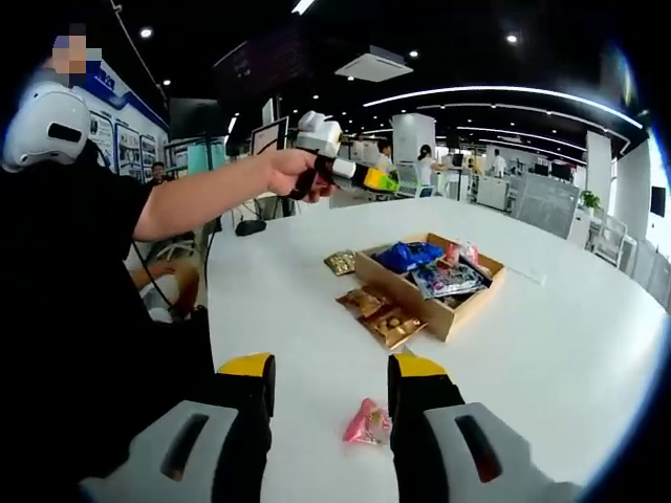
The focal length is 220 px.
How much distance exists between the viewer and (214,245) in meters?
0.556

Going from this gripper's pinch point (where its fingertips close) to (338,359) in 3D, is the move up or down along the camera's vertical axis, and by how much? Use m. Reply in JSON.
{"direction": "down", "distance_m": 0.060}

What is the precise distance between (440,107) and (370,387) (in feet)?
19.828

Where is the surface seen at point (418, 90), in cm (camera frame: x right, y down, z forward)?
(173.3, -328.6, 323.2)

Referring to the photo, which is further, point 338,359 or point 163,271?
point 163,271

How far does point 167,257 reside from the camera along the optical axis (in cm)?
223.3

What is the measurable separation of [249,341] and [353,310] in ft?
0.488

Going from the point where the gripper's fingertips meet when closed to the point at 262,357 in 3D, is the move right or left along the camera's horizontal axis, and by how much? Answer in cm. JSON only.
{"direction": "left", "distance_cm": 4.5}

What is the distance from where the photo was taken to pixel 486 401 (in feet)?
0.469

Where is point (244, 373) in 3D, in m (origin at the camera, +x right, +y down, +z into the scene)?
(-0.038, 0.052, 0.081)

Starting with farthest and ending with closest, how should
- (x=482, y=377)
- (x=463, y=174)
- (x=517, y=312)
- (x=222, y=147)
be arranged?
(x=463, y=174) → (x=222, y=147) → (x=517, y=312) → (x=482, y=377)

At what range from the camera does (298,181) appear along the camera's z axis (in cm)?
35.8

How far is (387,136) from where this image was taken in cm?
504.3

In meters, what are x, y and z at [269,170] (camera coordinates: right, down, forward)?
(-0.098, -0.135, 0.321)

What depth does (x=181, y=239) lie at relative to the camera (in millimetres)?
2607

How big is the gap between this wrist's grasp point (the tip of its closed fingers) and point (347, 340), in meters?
0.134

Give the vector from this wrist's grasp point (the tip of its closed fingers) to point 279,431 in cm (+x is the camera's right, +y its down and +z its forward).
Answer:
(-5.8, 10.0, 1.7)

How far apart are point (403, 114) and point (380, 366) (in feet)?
19.471

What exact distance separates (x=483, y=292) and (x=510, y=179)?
5570 mm

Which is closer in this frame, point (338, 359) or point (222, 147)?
point (338, 359)

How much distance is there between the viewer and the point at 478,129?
4.199m

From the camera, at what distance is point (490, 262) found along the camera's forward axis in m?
0.328

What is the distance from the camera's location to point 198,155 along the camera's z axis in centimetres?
127.6

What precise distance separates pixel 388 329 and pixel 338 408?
0.378ft

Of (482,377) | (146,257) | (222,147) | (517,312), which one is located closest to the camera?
(482,377)

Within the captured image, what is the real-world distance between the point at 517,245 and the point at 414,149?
5.269m

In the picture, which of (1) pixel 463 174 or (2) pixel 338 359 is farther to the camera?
(1) pixel 463 174
